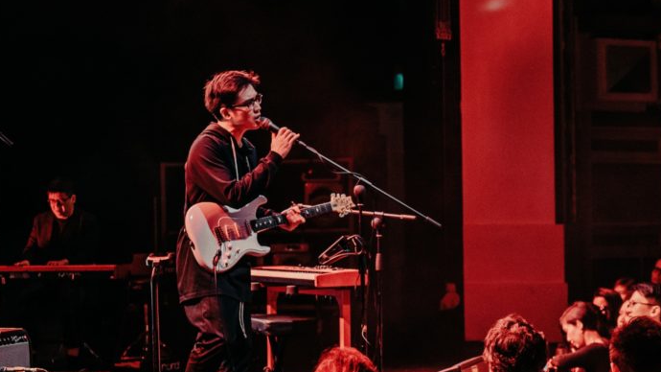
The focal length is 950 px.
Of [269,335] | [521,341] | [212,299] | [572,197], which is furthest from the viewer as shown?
[572,197]

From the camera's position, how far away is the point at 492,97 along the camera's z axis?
9.37 meters

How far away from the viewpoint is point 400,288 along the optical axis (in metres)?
11.0

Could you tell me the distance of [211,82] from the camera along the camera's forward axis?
4.86m

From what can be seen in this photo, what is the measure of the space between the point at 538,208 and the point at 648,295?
4167 mm

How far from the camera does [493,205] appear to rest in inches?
367

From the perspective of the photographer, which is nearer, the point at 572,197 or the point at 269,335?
the point at 269,335

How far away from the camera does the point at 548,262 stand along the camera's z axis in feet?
29.8

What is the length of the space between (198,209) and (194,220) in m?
0.06

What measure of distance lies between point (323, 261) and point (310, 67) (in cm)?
480

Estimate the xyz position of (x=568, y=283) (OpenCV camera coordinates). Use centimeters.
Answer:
(235, 96, 934)

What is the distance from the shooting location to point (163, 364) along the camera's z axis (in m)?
7.95

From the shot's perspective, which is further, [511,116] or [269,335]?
[511,116]

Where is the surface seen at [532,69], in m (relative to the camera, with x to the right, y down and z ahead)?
(1.98, -1.14, 9.31)

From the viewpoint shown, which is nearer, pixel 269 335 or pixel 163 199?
pixel 269 335

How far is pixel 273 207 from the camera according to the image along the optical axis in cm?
980

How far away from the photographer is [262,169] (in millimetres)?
4657

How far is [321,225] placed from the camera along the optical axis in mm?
9493

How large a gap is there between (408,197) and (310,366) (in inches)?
125

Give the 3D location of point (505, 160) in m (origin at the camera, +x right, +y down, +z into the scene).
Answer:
(1.71, -0.25, 9.31)

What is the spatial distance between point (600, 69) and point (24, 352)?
25.8 ft

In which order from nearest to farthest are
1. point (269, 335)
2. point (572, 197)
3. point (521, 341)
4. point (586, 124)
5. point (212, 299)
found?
point (521, 341) < point (212, 299) < point (269, 335) < point (572, 197) < point (586, 124)

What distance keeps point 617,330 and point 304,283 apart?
8.95 feet
